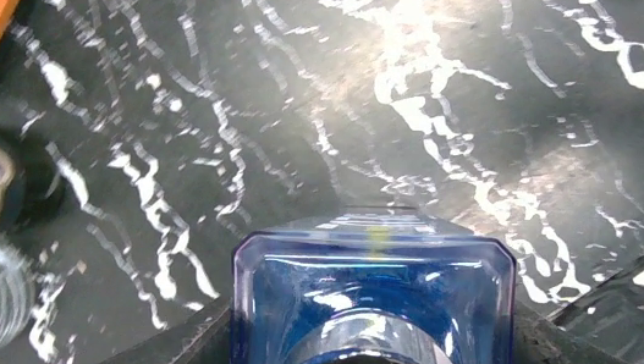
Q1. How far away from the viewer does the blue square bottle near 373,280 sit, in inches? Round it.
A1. 4 in

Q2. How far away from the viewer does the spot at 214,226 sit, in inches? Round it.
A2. 15 in

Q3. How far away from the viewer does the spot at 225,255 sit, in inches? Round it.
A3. 15 in

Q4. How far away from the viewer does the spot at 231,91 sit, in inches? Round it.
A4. 15 in

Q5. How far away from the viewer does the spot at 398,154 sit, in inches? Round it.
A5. 15 in

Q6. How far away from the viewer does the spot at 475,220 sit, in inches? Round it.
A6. 15 in

